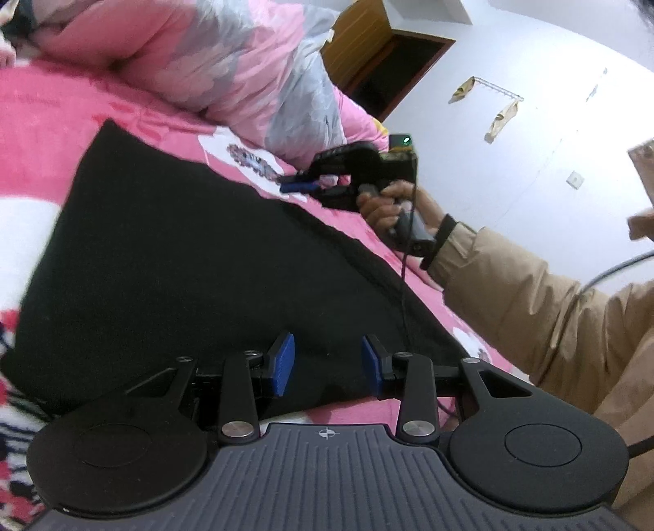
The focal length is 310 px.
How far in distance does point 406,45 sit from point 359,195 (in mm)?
2871

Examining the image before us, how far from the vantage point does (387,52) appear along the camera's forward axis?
2.44 meters

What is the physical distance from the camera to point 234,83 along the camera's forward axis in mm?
455

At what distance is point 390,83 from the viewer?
2.30m

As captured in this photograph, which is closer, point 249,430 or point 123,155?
point 249,430

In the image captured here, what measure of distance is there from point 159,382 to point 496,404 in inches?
3.86

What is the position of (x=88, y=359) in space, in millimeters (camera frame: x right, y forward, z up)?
(-85, 81, -32)

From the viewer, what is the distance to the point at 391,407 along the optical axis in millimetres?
199

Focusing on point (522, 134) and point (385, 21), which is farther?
point (385, 21)

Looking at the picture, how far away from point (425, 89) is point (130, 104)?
7.301 ft

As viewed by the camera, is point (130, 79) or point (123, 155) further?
point (130, 79)

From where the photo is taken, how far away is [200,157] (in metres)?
0.38

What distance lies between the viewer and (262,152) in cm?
63.8

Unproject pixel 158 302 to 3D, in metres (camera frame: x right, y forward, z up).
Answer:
(-0.080, 0.129, -0.016)

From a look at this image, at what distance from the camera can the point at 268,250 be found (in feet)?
0.86

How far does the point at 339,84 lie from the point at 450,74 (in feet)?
3.58

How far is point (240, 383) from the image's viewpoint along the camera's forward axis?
0.08 meters

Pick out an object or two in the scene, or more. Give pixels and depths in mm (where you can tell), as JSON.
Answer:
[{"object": "pink bedsheet", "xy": [61, 110]}, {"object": "black garment", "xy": [164, 253], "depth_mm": 157}]
